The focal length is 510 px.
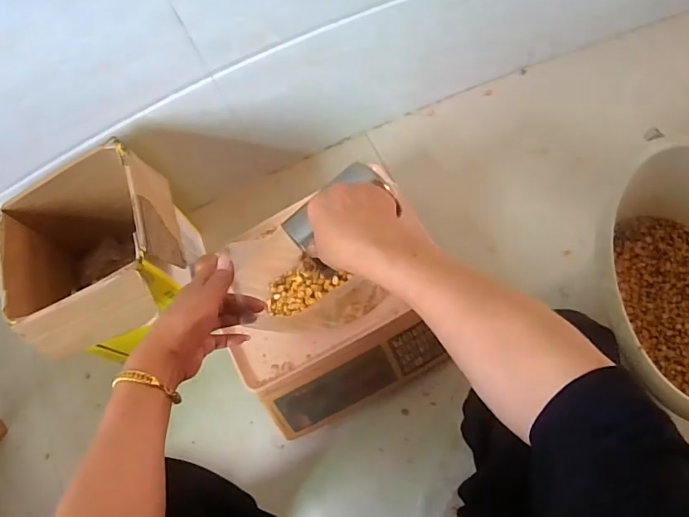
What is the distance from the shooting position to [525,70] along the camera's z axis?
0.952 metres

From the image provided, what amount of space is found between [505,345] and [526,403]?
0.040 meters

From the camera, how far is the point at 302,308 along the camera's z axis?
680mm

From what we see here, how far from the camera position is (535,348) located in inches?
11.90

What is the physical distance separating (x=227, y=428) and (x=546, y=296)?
0.569 m

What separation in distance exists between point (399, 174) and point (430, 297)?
0.600 metres

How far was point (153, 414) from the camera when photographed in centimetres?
36.7

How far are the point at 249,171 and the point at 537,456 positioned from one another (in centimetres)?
77.9

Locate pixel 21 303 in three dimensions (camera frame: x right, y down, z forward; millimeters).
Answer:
(-467, 65, 638)

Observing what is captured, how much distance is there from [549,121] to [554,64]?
14.0cm

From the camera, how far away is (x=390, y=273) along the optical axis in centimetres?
38.3

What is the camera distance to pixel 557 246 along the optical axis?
0.829m

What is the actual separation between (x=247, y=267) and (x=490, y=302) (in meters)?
0.456

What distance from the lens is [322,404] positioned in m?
0.759

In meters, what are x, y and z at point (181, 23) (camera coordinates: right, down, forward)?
(-0.195, -0.300, 0.577)

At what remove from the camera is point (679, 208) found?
1.901ft

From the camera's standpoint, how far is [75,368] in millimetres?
817

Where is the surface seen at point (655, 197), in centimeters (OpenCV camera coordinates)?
(40.1, -7.7, 56.3)
